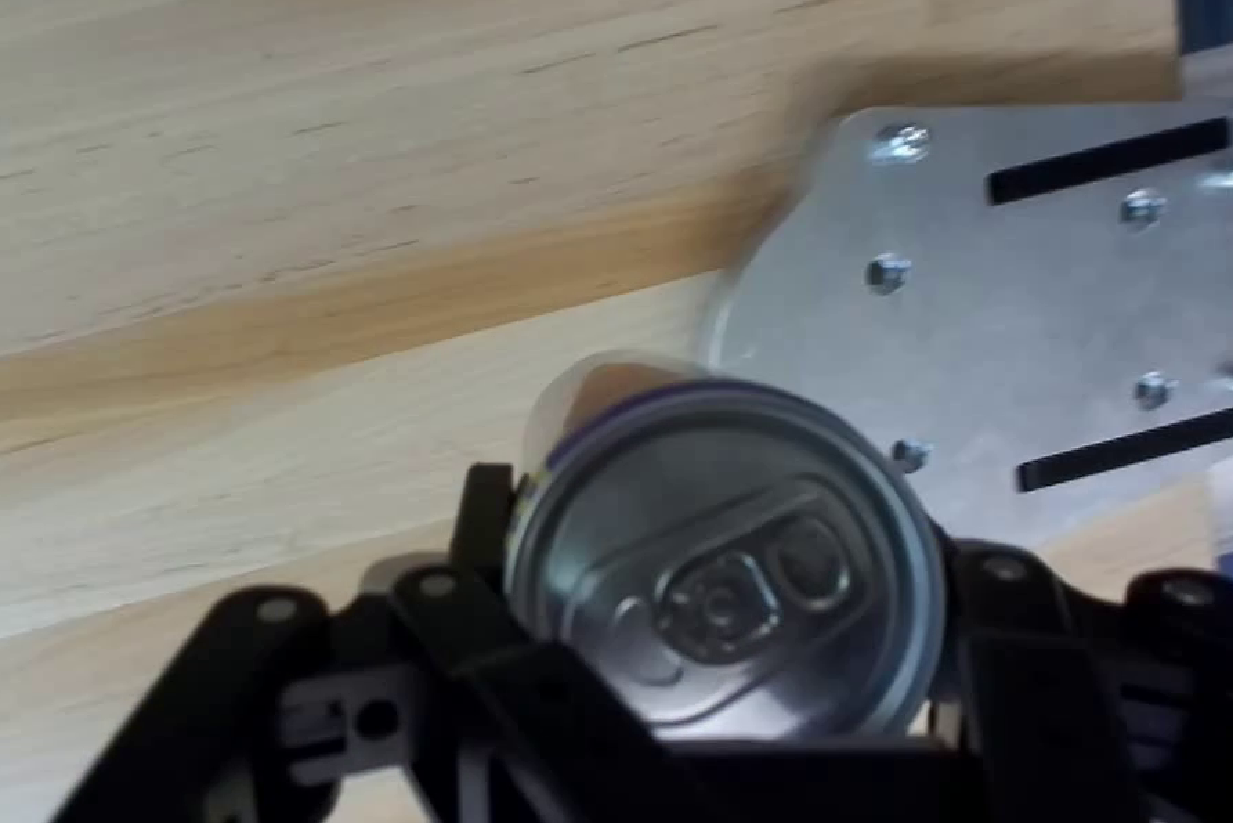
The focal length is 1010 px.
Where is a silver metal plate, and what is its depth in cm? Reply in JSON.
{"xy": [1060, 300], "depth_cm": 37.7}
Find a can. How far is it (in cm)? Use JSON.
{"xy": [723, 545], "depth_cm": 13.8}
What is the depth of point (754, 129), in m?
0.364
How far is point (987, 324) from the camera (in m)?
0.375
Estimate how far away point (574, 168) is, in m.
0.359
